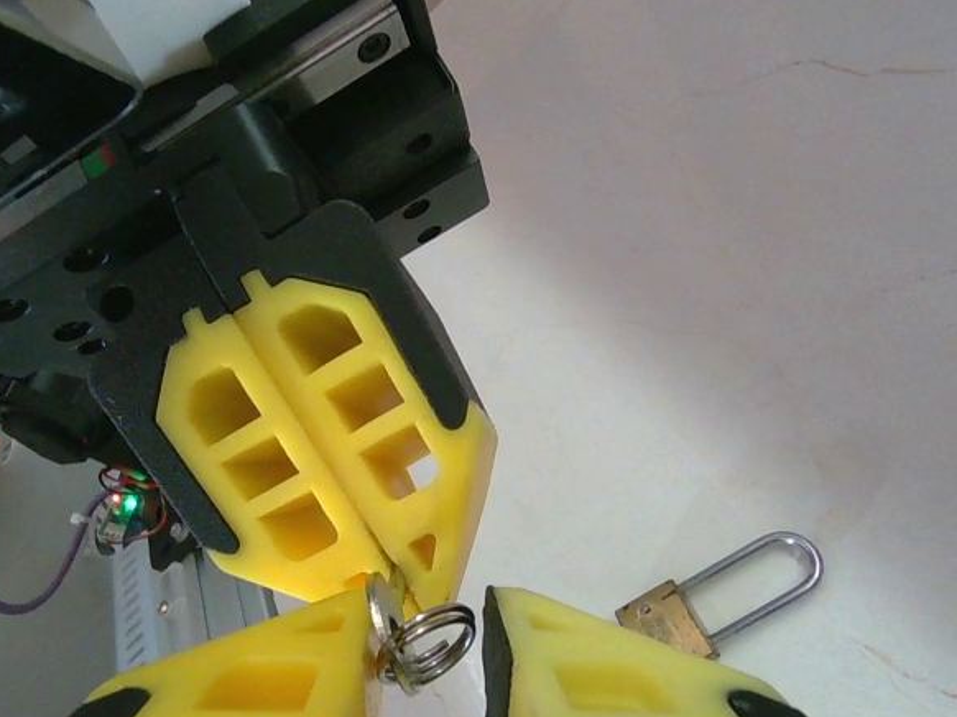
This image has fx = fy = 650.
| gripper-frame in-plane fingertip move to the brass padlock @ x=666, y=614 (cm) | right 8.6, down 10.8 |
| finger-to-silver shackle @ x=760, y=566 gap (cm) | 18.7 |
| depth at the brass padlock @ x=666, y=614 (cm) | 23.7 |
